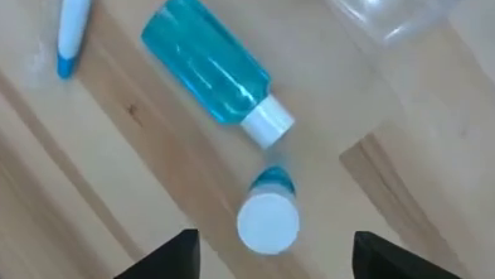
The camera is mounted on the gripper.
Question: If this photo were turned upside down, which would then appear lower in it: the blue bottle near [189, 41] or the white cap near [267, 123]?
Answer: the blue bottle

Question: Suppose the blue bottle near [189, 41] stays put and the white cap near [267, 123] is blown away from it. Would the white cap near [267, 123] drift to the right in the photo?
Answer: yes

Question: Looking from the camera, where would a wedge on the blue bottle near [189, 41] stop it from drifting sideways into the white cap near [267, 123], left or right?
Answer: right

